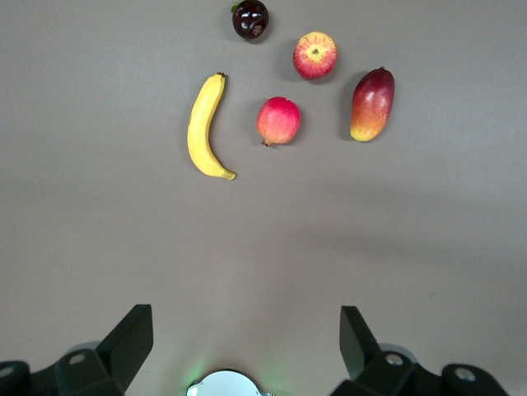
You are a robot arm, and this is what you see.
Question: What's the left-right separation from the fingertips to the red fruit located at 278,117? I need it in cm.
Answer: right 3.0

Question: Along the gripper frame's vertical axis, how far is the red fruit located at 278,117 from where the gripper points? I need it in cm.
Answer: up 16.8

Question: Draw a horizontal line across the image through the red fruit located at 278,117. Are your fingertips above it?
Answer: no

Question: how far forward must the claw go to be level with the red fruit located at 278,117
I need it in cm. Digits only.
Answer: 37.9

